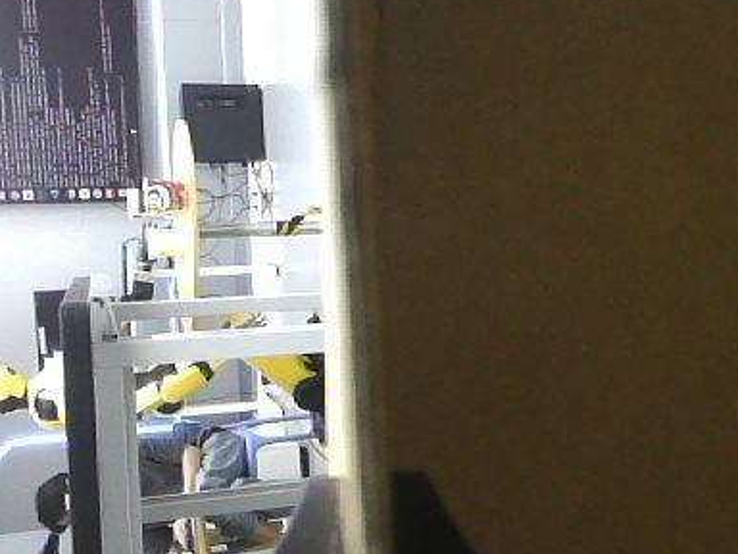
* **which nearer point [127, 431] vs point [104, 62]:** point [127, 431]
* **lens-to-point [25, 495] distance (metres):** 6.48
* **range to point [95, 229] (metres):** 6.51
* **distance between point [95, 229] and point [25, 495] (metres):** 1.88
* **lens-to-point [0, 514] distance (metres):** 6.45
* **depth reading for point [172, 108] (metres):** 6.59
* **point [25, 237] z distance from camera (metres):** 6.40
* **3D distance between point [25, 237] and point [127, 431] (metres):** 4.73
